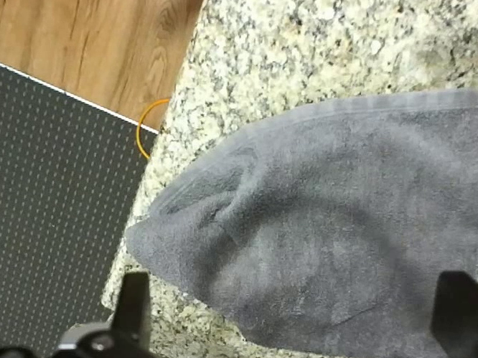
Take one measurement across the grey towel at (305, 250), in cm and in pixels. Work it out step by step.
Actual size: about 29.3 cm
Opposite edges: (297, 349), (318, 103)
Size in pixels = sqrt((318 - 297)^2 + (349 - 103)^2) = 247 px
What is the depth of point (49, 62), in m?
1.469
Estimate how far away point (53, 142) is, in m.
1.549
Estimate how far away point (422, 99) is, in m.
0.526
